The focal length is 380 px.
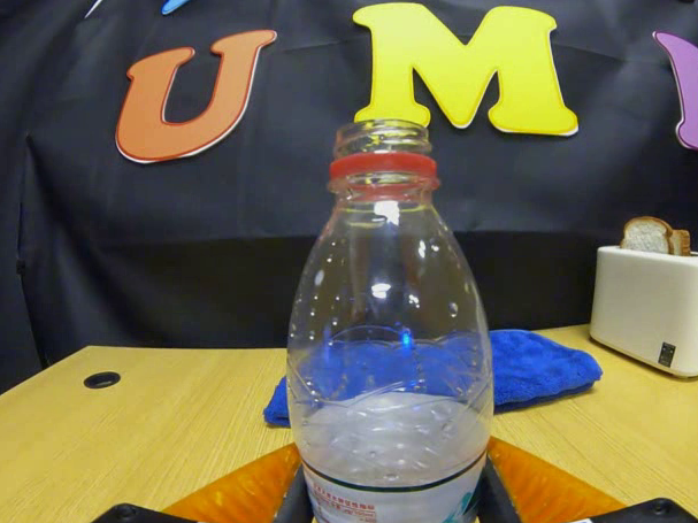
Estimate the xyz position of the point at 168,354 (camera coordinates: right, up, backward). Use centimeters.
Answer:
(-26.8, -14.5, -47.6)

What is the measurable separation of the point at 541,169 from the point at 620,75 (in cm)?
29.8

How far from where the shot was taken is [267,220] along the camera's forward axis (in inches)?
18.69

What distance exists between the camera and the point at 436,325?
7.9cm

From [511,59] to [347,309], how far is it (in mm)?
568

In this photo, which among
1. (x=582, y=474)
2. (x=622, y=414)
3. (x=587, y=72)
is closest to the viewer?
(x=582, y=474)

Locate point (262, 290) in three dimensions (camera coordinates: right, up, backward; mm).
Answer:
(-118, -42, -488)

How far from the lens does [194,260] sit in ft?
1.607

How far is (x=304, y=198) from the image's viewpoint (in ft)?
1.546

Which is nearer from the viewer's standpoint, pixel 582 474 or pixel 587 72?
pixel 582 474

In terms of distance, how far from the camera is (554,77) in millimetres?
440

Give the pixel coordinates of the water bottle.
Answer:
(391,377)

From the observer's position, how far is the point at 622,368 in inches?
12.56

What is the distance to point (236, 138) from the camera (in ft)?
1.586

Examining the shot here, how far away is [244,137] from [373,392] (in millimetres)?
493

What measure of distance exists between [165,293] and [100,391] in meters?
0.203

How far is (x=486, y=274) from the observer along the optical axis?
46.9 cm
